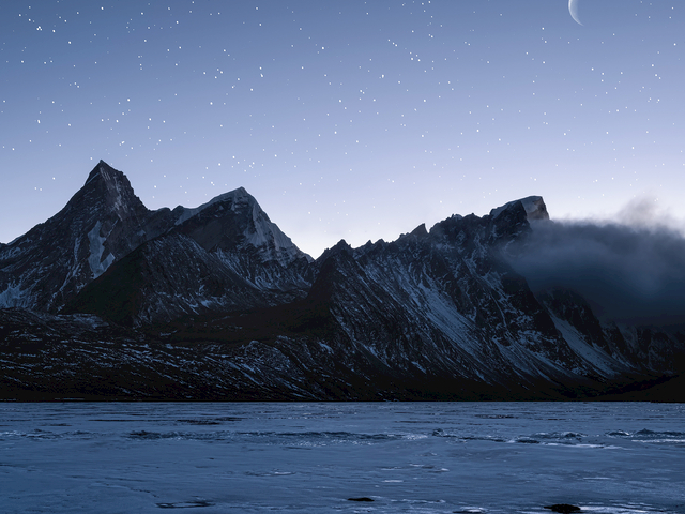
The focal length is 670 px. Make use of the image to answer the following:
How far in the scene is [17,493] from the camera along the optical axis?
2292cm

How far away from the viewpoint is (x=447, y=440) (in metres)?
60.3

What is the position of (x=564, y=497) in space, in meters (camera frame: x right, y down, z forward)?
(8.11, 8.86, 24.56)

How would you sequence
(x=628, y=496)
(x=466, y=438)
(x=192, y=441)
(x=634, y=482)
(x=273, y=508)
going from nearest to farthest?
(x=273, y=508)
(x=628, y=496)
(x=634, y=482)
(x=192, y=441)
(x=466, y=438)

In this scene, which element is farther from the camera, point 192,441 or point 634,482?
point 192,441

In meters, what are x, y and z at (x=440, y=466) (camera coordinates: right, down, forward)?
(5.32, 11.52, 36.34)

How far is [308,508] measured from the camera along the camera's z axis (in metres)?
20.9

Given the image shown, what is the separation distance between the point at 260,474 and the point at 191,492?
667cm

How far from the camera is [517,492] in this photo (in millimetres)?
25834

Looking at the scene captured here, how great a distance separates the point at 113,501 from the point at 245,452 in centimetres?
2334

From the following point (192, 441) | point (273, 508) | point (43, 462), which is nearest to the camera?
point (273, 508)

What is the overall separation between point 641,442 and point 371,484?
4215cm

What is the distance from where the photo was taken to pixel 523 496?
2464cm

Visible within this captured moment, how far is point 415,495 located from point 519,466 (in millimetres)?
14679

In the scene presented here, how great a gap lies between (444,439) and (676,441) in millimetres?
20977

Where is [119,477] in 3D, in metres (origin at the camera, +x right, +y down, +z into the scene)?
(-9.92, 9.81, 28.61)

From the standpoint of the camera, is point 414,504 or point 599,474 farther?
point 599,474

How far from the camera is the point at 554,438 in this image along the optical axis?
65.9 metres

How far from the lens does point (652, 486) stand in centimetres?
2789

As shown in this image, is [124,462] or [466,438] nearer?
[124,462]

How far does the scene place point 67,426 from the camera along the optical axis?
7620 cm

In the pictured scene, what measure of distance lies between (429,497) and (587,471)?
1412 cm

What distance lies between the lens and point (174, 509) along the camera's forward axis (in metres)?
20.3
